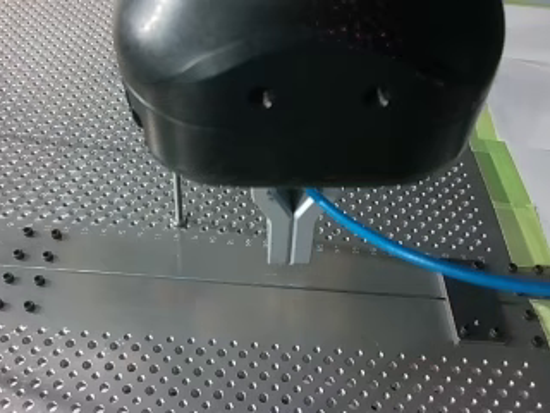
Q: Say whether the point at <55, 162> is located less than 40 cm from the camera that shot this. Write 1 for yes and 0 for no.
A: 0
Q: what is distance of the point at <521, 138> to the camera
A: Approximately 75.6 cm.
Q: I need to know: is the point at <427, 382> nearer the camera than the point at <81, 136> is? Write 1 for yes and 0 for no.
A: 1
